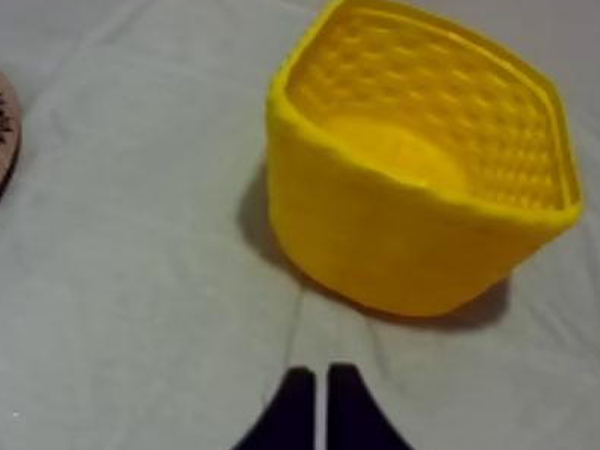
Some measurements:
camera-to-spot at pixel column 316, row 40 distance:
358 millimeters
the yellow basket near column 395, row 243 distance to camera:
288 millimeters
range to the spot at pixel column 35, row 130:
380 millimeters
